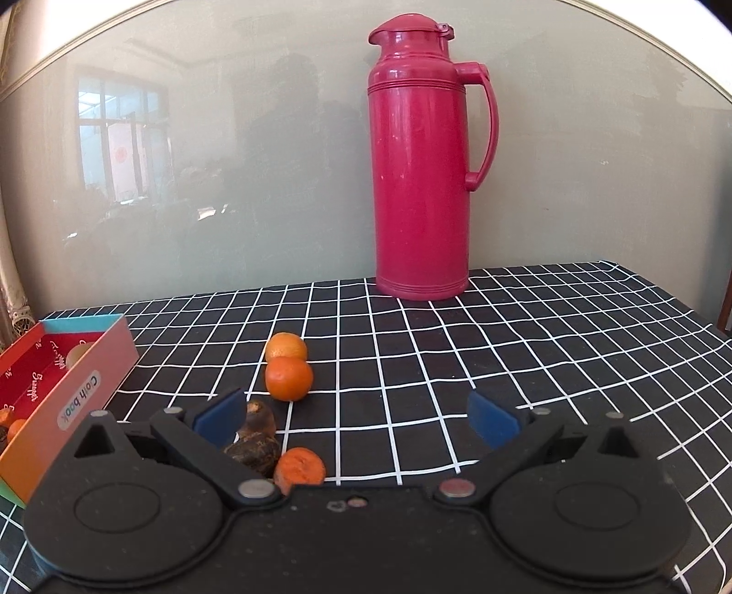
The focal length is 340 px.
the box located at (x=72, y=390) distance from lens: 20.7 cm
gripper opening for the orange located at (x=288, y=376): 3.8 cm
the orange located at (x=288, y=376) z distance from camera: 25.3 cm
